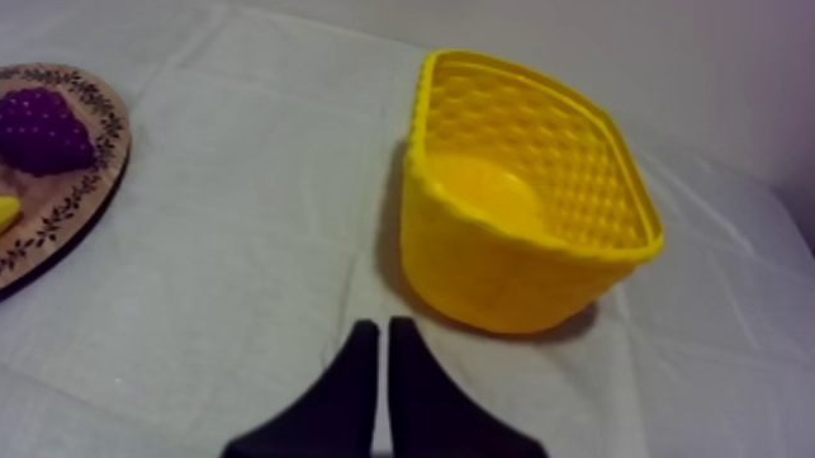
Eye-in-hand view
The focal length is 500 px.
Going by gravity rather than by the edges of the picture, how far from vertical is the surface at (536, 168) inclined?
around 15 deg
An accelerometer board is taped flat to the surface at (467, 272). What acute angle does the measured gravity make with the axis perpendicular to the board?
around 83 deg
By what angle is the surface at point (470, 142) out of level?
around 80 deg
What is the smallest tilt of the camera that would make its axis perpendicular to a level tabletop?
around 46 deg
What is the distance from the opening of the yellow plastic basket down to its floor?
around 10.3 cm
